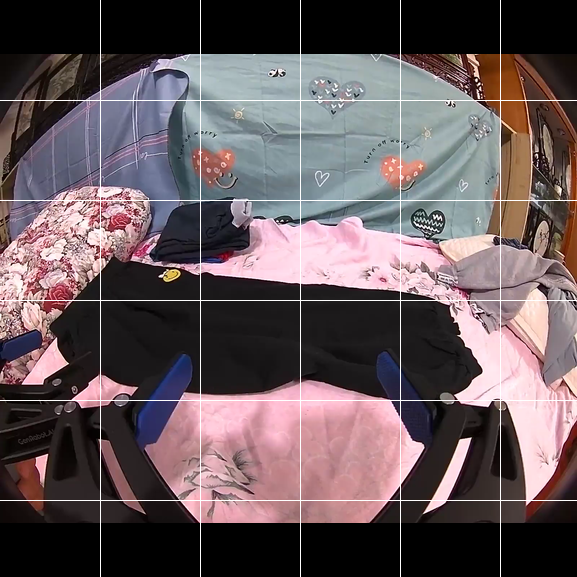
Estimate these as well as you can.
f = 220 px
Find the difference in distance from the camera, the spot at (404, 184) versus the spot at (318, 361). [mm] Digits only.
332
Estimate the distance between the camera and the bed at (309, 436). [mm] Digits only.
199
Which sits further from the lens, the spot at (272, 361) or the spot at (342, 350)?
spot at (342, 350)
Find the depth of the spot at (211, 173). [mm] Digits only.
599
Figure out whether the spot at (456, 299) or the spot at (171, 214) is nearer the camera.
spot at (456, 299)
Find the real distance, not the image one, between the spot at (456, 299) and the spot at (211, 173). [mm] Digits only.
769
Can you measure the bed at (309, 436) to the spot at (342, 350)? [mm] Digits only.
133
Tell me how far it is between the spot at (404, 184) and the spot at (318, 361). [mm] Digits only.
625
